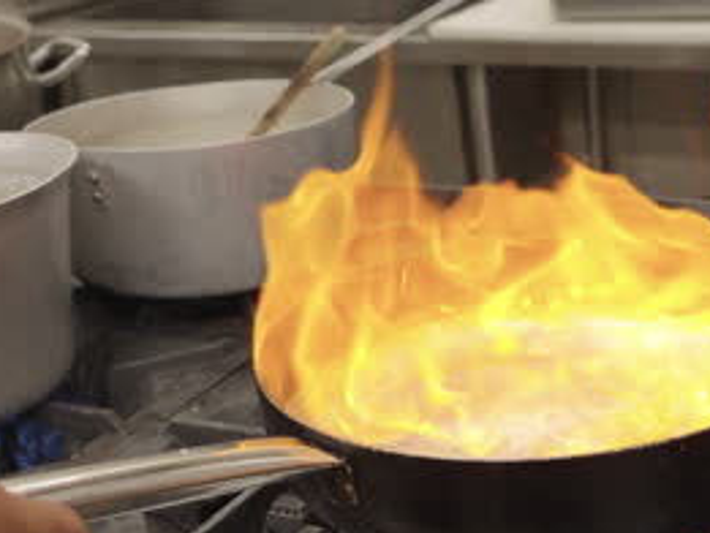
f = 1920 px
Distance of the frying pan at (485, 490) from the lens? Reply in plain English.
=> About 3.3 feet.
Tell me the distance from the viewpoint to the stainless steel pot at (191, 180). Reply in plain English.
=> Somewhere near 4.5 feet.
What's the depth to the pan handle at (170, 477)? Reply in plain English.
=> 3.2 feet.
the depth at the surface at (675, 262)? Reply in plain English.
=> Roughly 4.2 feet from the viewpoint.
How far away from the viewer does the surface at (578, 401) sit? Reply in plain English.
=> It's roughly 3.7 feet from the lens.
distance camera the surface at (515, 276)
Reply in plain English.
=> It's about 4.3 feet away.
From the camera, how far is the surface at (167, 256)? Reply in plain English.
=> Depth: 4.6 feet.
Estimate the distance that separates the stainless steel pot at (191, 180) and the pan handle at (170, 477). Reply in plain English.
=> roughly 1.5 feet
